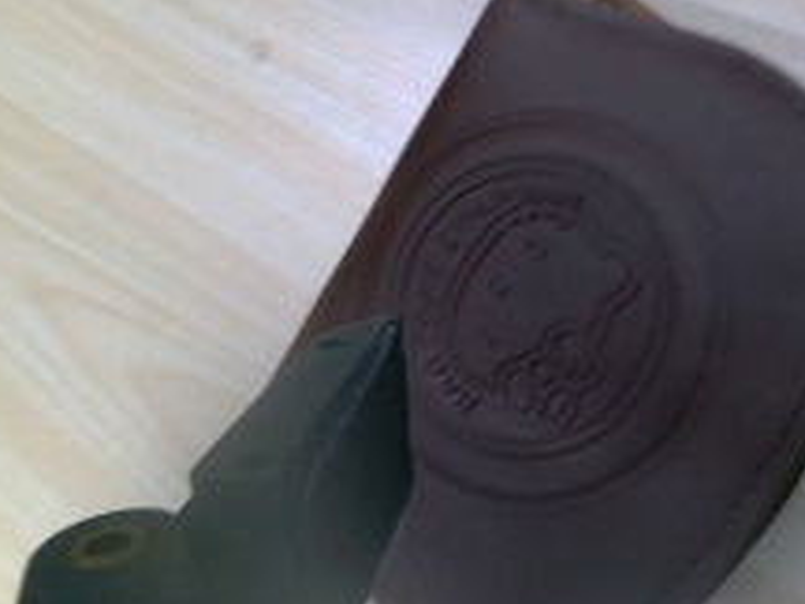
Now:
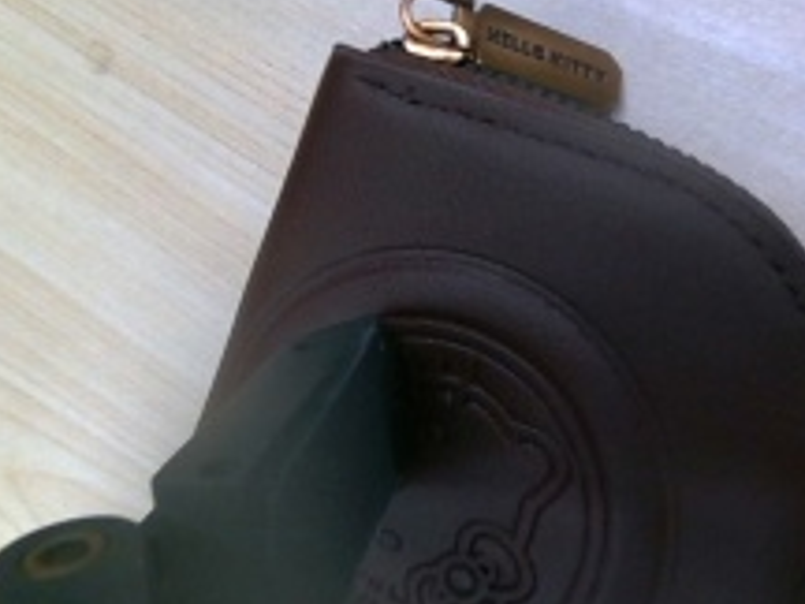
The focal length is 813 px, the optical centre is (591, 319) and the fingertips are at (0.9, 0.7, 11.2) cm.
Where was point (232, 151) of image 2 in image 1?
[355, 109]
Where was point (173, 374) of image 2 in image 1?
[288, 281]
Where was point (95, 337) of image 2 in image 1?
[224, 256]
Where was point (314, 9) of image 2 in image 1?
[433, 10]
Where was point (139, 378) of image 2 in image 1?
[258, 287]
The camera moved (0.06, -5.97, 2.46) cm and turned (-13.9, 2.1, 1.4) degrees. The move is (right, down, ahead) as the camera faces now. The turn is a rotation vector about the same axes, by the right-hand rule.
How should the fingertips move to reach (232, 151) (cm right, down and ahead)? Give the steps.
In image 1: (355, 109)
Lens distortion: small
With the camera's turn undone = (355, 109) rotated by (13.9, -2.1, -1.4) degrees = (288, -117)
Shift in y = -117 - 151 = -268 px
Pixels from centre = -117 - 319 = -436 px
Depth = (focal length * move down - pixels from centre * move ahead) / shift = (813 * (-5.97) - (-436) * 2.46) / (-268) = (-4853.61 - (-1072.56)) / (-268) = -3781.05 / (-268) = 14.1 cm
Right of the camera = (x - centre x) * depth / focal length = (232 - 591) * 14.1 / 813 = -6.2 cm
Down from the camera = (y - centre y) * depth / focal length = (151 - 319) * 14.1 / 813 = -2.9 cm
From the fingertips = (right, down, depth) - fingertips = (-6.2, -2.9, 14.1) - (0.9, 0.7, 11.2) = (-7.1, -3.6, 2.9) cm
Between the fingers? no
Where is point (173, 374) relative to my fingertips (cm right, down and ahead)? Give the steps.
In image 1: (288, 281)
Lens distortion: small
With the camera's turn undone = (288, 281) rotated by (13.9, -2.1, -1.4) degrees = (237, 83)
Shift in y = 83 - 374 = -291 px
Pixels from centre = 83 - 319 = -236 px
Depth = (focal length * move down - pixels from centre * move ahead) / shift = (813 * (-5.97) - (-236) * 2.46) / (-291) = (-4853.61 - (-580.56)) / (-291) = -4273.05 / (-291) = 14.7 cm
Right of the camera = (x - centre x) * depth / focal length = (173 - 591) * 14.7 / 813 = -7.6 cm
Down from the camera = (y - centre y) * depth / focal length = (374 - 319) * 14.7 / 813 = 1.0 cm
From the fingertips = (right, down, depth) - fingertips = (-7.6, 1.0, 14.7) - (0.9, 0.7, 11.2) = (-8.5, 0.3, 3.5) cm
Between the fingers? no
